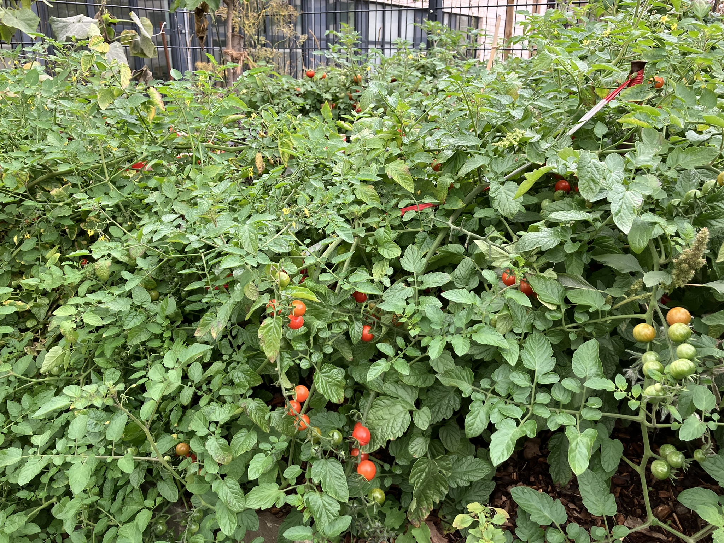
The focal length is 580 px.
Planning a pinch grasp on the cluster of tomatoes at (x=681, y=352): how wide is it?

0.076 meters

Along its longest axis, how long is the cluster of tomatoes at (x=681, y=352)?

0.116 meters

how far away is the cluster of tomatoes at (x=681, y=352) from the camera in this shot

0.668 meters

